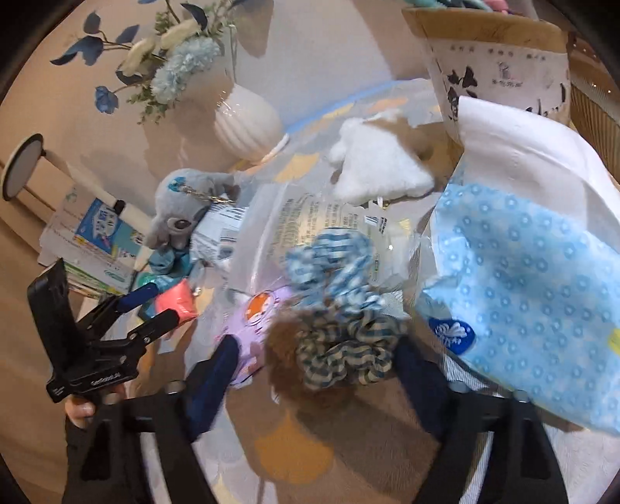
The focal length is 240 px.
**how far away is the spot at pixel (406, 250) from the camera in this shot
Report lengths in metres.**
0.143

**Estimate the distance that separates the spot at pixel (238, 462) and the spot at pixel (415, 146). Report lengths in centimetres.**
27.1

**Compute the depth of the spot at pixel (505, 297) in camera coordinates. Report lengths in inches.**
2.7

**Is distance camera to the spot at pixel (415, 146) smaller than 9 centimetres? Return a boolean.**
false

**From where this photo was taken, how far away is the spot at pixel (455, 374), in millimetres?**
97

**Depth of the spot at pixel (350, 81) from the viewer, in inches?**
11.2

